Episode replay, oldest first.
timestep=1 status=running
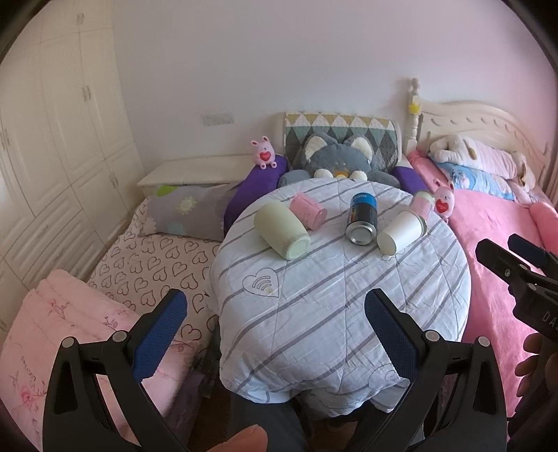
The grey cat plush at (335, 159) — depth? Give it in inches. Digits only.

40.5

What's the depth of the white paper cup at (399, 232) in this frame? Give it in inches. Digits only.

14.4

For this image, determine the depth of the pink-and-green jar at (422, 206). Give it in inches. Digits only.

15.9

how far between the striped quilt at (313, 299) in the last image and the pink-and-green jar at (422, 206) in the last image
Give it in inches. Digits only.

12.8

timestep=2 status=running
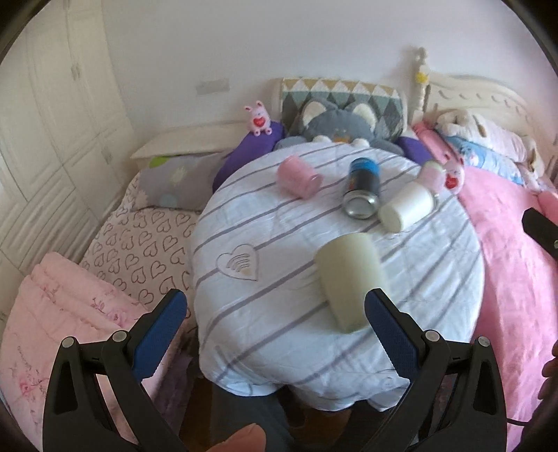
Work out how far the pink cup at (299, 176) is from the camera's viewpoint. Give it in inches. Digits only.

14.5

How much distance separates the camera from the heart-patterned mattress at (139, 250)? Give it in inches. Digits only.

36.2

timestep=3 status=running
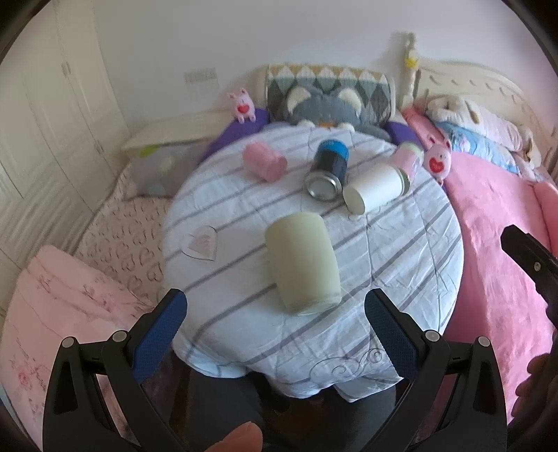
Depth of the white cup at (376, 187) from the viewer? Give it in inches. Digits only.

11.9

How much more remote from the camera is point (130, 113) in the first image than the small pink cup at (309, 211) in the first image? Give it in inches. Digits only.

39.2

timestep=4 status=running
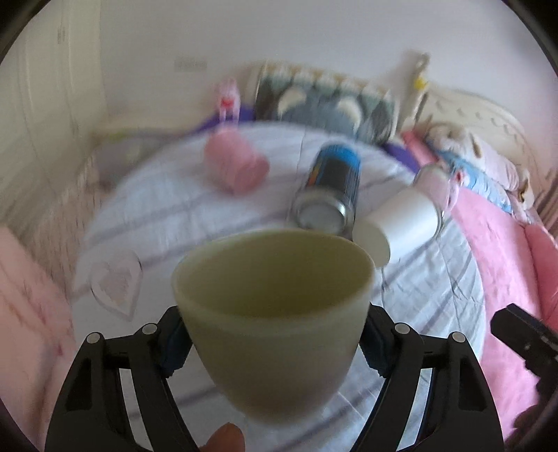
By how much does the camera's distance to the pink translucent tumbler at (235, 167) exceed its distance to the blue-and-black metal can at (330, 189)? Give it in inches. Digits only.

1.3

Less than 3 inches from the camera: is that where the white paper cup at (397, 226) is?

No

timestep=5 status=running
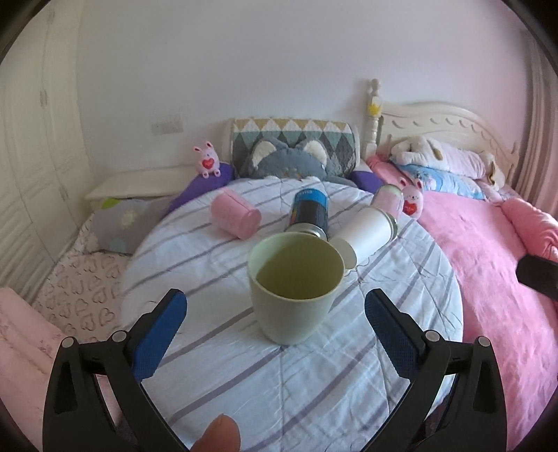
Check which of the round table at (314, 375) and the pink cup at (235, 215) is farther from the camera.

pink cup

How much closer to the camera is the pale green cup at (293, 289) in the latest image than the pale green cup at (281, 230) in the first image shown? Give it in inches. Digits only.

6.6

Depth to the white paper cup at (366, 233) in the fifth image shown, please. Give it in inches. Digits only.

11.1

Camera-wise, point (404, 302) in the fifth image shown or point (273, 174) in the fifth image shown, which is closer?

point (404, 302) in the fifth image shown

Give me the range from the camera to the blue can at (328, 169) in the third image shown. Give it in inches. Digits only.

12.7

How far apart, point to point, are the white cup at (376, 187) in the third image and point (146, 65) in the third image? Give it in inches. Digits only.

71.3

